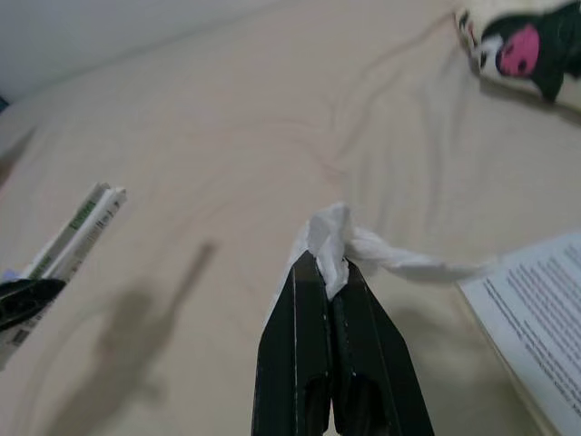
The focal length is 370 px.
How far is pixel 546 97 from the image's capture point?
321mm

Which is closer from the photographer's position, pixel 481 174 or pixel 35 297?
pixel 35 297

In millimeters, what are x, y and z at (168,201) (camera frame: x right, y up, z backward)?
(-167, 17, -506)

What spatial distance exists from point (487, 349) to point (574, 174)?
0.543 ft

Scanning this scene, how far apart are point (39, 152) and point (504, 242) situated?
0.997m

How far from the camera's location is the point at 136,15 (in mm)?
872

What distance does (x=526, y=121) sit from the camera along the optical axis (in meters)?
0.350

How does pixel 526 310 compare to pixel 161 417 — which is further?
pixel 161 417

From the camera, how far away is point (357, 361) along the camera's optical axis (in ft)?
0.218

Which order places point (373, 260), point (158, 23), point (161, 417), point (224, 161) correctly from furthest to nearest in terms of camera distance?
1. point (158, 23)
2. point (224, 161)
3. point (161, 417)
4. point (373, 260)

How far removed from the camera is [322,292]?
8.0cm

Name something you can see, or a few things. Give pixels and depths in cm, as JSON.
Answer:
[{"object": "printed sheet", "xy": [536, 308], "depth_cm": 23.3}, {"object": "crumpled white tissue", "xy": [363, 244], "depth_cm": 11.5}]

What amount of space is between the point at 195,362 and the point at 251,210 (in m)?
0.175

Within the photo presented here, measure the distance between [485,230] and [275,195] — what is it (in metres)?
0.221

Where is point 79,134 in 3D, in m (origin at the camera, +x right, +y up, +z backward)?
(-0.496, 0.186, -0.863)

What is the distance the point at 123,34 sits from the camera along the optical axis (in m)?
0.910

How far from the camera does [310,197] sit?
0.402 m

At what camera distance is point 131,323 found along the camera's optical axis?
0.388 meters
